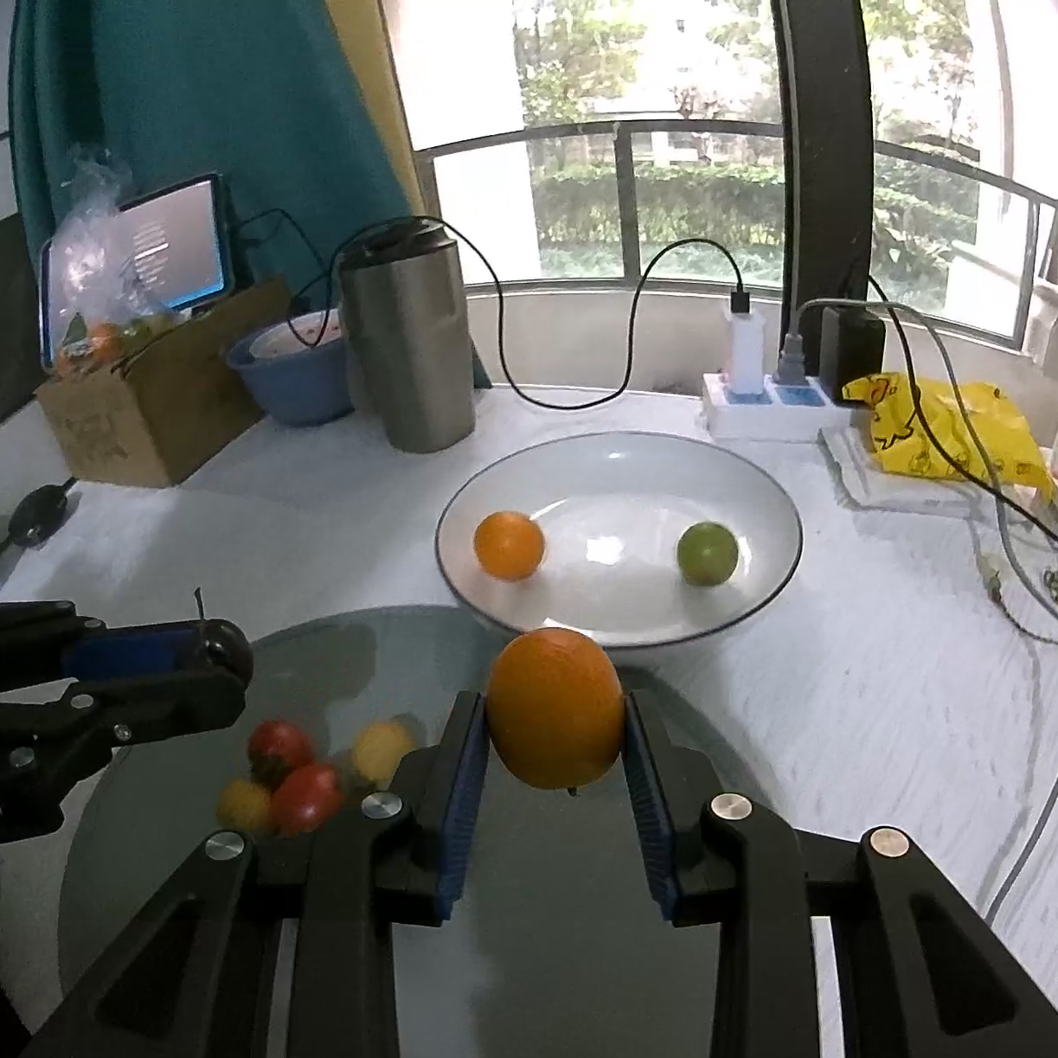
1. If the green fruit at pixel <708, 553> were slid to the steel tumbler, which way would it move in the image, down or up?
up
2. Judging by depth from the camera, is the cardboard box at pixel <154, 406> closer or farther than the green fruit at pixel <708, 553>?
farther
3. Horizontally in the photo, is the path from the power strip to the steel tumbler to the right or to the left?
left
4. Quick one: in the image, is the green fruit at pixel <708, 553> down or up from the blue bowl at pixel <295, 376>?
down
